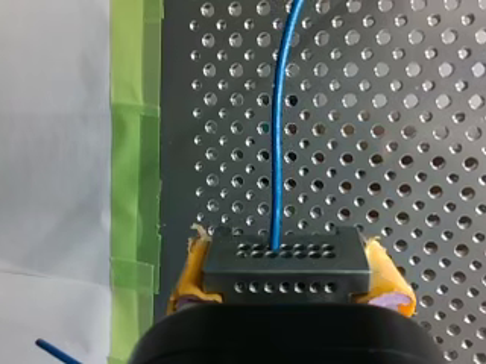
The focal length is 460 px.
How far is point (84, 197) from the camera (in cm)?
37.7
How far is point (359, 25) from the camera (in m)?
0.299
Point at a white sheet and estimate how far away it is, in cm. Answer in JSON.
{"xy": [29, 152], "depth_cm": 38.4}
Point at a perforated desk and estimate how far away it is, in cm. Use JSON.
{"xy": [447, 152], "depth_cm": 30.4}
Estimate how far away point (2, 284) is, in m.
0.424
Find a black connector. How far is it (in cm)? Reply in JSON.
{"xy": [286, 263], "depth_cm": 11.4}
